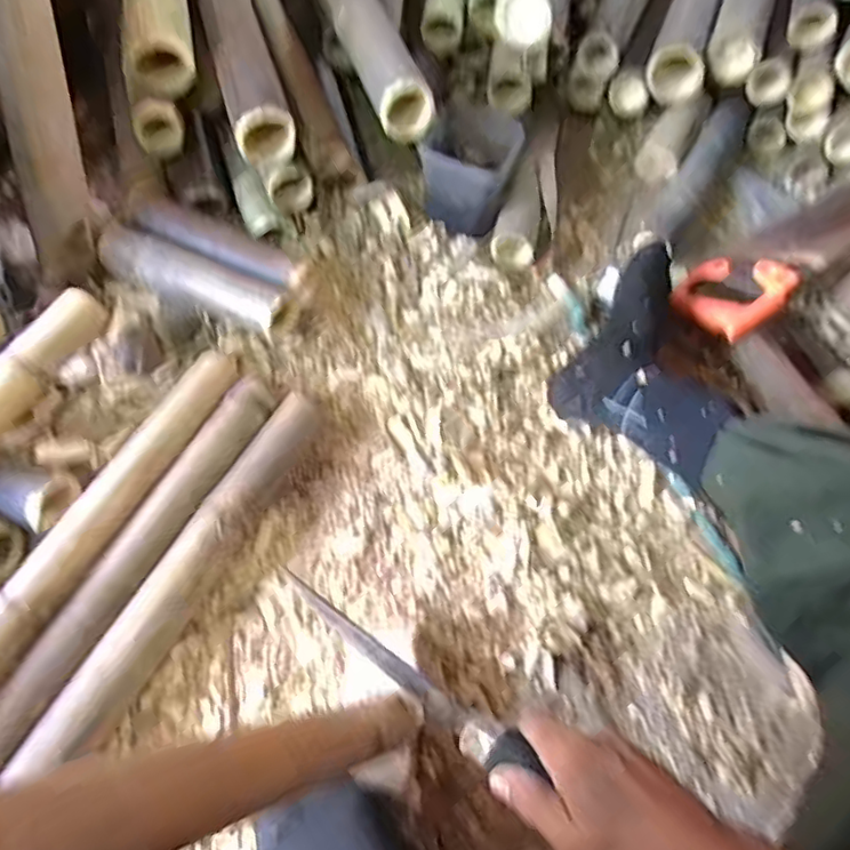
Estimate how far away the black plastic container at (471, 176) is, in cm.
87.5
